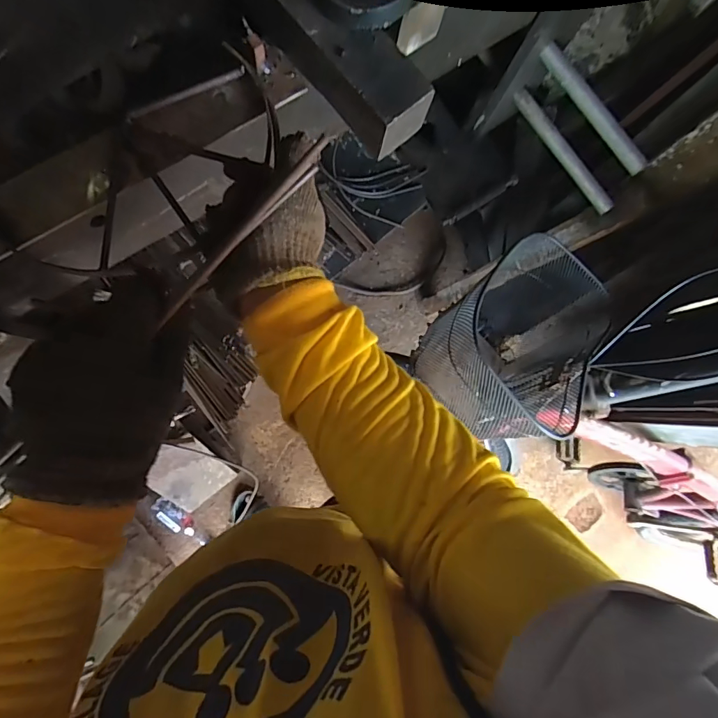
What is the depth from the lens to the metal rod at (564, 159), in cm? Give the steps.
Opposite edges: (516, 91), (608, 211)
Physical span parallel to the image plane ~ 25.7 cm
Apparent span = sqrt((608 - 516)**2 + (211 - 91)**2) = 151 px
Focal length ~ 450 px
Depth = focal length * physical span / apparent span = 450 * 25.7 / 151 = 76.6 cm
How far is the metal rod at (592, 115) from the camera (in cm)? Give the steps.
Opposite edges: (544, 47), (641, 170)
Physical span parallel to the image plane ~ 23.4 cm
Apparent span = sqrt((641 - 544)**2 + (170 - 47)**2) = 157 px
Depth = focal length * physical span / apparent span = 450 * 23.4 / 157 = 67.1 cm
